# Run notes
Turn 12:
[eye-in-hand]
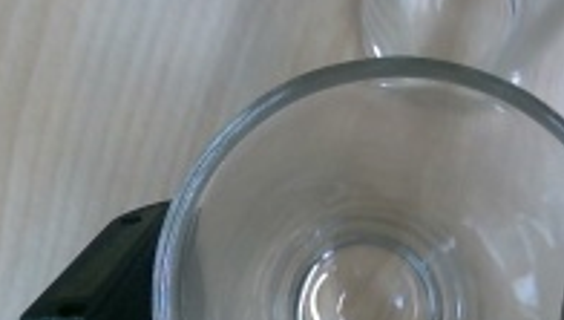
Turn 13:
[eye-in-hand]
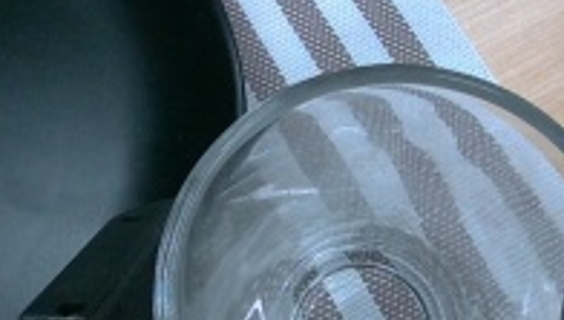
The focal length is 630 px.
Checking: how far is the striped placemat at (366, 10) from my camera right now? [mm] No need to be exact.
216 mm
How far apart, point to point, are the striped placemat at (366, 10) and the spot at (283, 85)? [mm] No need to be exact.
39 mm
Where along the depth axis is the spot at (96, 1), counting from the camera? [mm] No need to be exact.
209 mm
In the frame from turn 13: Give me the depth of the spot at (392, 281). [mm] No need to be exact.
171 mm
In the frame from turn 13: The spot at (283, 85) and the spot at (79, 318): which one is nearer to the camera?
the spot at (79, 318)
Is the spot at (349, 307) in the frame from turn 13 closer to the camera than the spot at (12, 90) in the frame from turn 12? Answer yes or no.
yes
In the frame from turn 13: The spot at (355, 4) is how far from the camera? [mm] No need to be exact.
217 mm
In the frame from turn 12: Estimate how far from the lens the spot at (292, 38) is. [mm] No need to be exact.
206 mm
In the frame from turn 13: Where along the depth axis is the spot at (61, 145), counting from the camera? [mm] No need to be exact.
199 mm
